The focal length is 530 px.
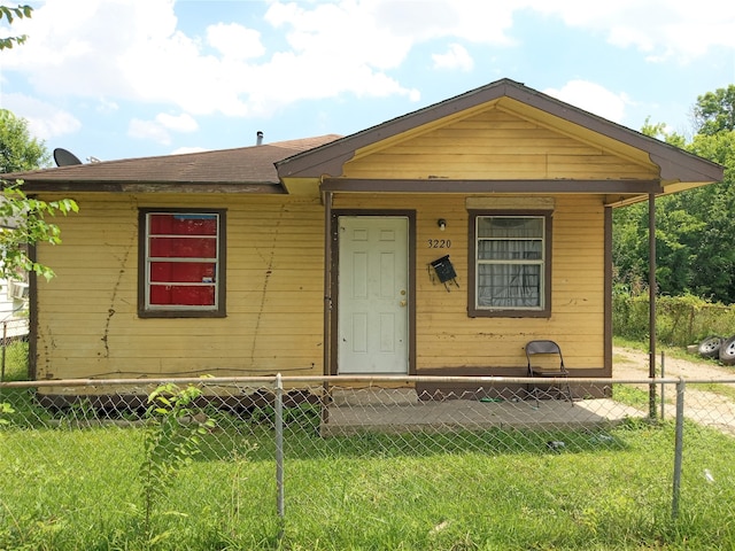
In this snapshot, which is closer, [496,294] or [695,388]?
[496,294]

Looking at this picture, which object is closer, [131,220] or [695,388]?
[131,220]

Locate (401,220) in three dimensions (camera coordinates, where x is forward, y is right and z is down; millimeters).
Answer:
(7254, 468, -754)

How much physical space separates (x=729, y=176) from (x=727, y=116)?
17484 mm

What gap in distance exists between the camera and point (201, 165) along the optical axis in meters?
7.43

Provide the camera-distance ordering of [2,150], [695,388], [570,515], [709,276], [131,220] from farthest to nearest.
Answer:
[2,150] → [709,276] → [695,388] → [131,220] → [570,515]

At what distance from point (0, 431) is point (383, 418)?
403cm

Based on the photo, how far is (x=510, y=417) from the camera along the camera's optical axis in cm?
610

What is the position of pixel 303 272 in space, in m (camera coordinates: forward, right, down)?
(7.11, -0.86, -0.04)

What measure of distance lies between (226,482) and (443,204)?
180 inches

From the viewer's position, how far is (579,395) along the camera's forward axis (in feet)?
23.4

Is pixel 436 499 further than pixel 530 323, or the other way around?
pixel 530 323

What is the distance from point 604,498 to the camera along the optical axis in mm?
3672

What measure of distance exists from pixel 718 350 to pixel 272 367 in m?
9.97

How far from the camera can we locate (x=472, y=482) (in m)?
4.07

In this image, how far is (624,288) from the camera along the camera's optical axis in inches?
859

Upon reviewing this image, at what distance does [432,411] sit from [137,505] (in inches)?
148

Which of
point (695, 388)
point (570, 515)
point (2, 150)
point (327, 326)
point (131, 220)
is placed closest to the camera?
point (570, 515)

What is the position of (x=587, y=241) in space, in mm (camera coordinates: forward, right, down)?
(7227, 3027, -466)

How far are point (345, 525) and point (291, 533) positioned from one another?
335 millimetres

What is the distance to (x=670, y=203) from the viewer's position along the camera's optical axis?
28.3m

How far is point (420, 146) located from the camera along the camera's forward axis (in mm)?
5871

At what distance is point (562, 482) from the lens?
415cm
